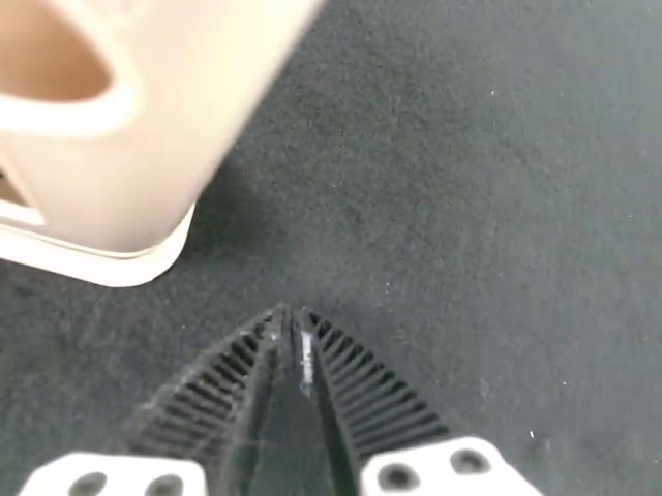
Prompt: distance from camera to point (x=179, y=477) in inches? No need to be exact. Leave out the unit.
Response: 3

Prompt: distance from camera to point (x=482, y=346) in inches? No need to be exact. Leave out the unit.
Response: 6

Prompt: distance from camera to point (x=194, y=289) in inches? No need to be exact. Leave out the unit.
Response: 5

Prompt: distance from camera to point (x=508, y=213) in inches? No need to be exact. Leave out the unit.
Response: 7

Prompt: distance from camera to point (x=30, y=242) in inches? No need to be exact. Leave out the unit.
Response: 5

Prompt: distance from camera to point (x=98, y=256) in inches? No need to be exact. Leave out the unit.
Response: 5

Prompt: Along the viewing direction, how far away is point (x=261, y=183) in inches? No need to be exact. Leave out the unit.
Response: 6

